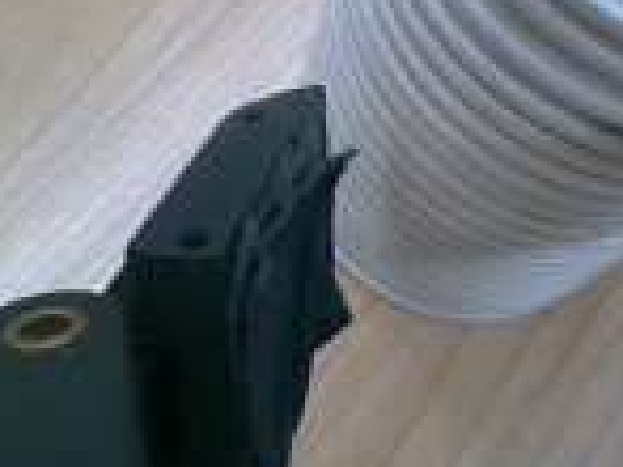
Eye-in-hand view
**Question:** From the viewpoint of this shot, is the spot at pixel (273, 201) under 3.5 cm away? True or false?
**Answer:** false

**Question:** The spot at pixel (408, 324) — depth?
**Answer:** 17.7 cm

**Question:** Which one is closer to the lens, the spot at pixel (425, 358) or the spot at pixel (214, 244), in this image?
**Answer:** the spot at pixel (214, 244)

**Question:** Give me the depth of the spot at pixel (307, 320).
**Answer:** 9.4 cm

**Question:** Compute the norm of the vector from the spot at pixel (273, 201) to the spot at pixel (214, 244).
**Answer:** 1.2 cm

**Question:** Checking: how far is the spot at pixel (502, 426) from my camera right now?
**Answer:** 17.4 cm

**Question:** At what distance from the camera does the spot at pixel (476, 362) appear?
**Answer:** 17.7 cm

